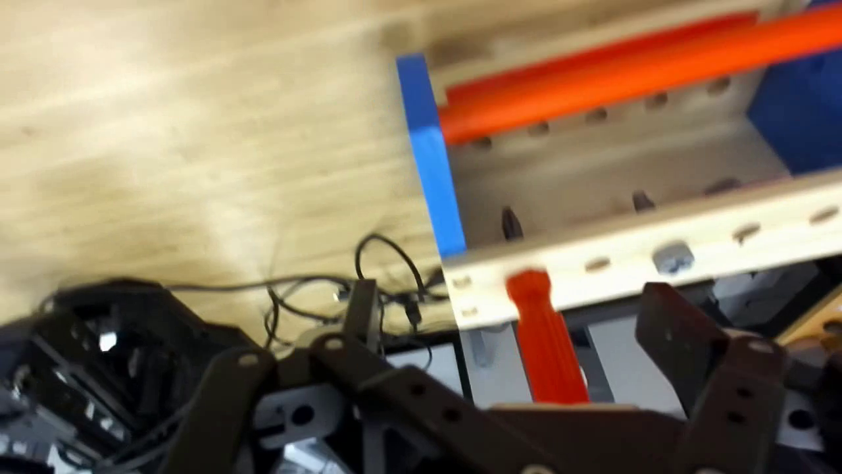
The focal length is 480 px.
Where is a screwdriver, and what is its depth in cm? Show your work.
Pixel: (548, 346)
Opposite edges: (519, 348), (568, 333)
Size in the image = √((568 - 519)² + (348 - 333)²) = 51 px
True size ≈ 2.6 cm
Depth = focal length · true size / size in the image = 480 · 2.6 / 51 = 24.5 cm
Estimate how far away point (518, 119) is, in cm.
24.6
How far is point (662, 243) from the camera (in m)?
0.260
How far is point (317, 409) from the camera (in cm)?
11.5
